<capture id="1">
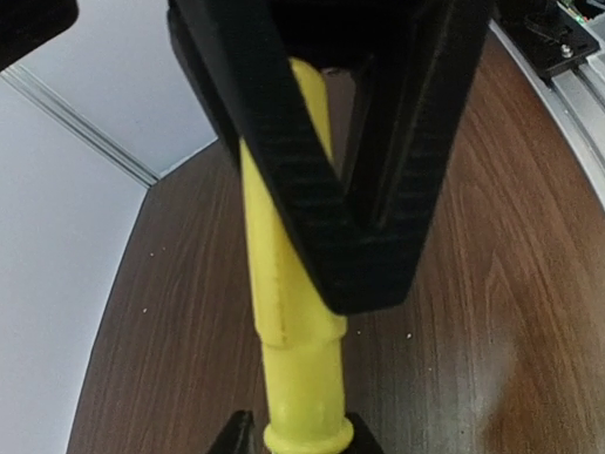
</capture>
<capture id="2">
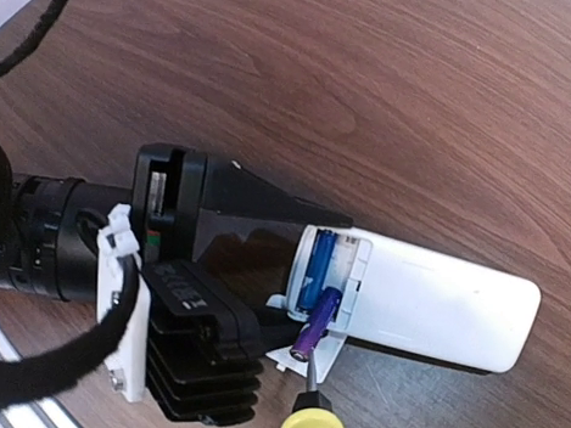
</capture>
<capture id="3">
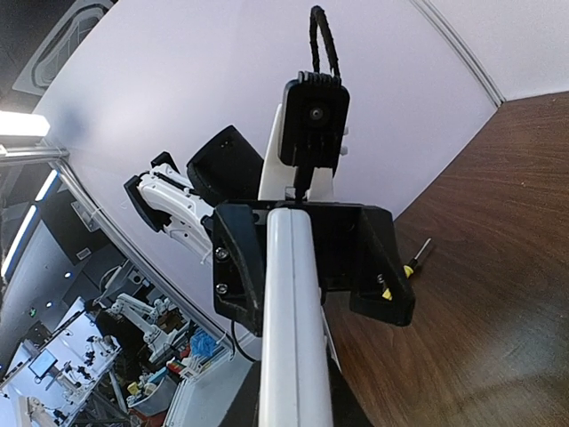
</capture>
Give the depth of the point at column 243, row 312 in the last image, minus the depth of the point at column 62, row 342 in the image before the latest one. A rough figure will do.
-4 in
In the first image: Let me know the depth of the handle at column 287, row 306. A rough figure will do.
About 3 in
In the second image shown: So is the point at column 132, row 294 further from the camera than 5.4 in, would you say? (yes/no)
No
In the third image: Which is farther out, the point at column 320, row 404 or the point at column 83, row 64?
The point at column 83, row 64
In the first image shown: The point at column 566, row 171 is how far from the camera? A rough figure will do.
About 9 in
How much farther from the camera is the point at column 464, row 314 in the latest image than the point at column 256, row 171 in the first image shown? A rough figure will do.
10 in
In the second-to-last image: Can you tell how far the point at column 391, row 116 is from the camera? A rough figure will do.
About 11 in
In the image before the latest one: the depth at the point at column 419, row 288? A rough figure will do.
About 8 in
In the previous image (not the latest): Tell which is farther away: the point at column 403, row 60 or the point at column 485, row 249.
The point at column 403, row 60
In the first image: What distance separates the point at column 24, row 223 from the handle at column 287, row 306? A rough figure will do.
About 28 in
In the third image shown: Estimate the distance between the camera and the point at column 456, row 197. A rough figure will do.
About 21 in
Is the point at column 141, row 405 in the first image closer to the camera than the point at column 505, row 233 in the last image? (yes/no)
No
